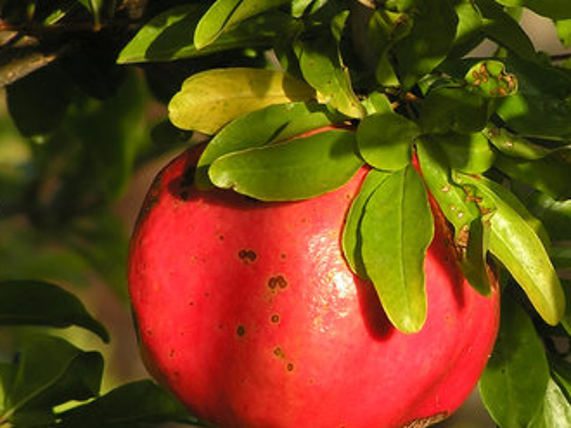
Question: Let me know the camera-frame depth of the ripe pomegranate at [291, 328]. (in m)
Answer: 0.411 meters.

